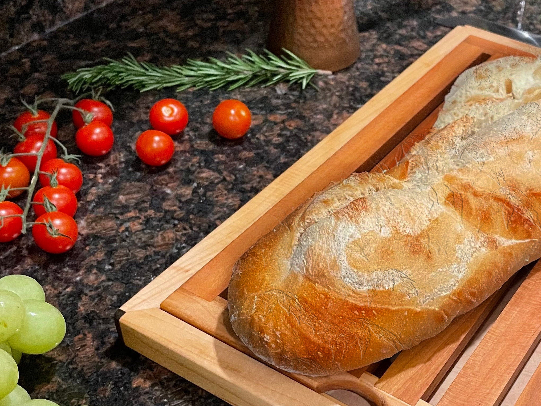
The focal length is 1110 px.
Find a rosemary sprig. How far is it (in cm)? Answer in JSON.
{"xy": [195, 72], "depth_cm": 76.3}
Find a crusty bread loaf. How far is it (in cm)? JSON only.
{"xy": [438, 216], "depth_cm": 57.6}
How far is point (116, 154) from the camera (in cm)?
70.6
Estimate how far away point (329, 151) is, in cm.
67.8
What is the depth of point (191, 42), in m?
0.802
